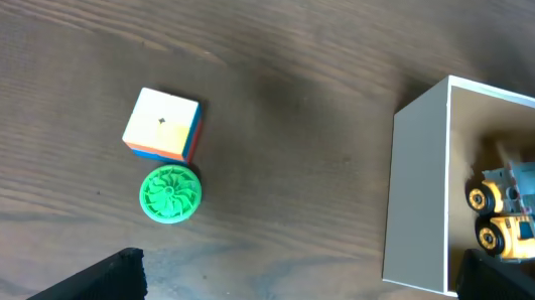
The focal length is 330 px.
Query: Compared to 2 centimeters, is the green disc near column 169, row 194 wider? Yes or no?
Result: Yes.
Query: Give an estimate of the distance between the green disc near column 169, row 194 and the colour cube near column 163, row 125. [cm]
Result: My estimate is 6.1 centimeters.
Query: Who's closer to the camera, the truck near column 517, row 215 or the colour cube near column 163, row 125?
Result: The colour cube is closer.
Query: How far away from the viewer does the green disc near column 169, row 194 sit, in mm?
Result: Somewhere near 284 millimeters.
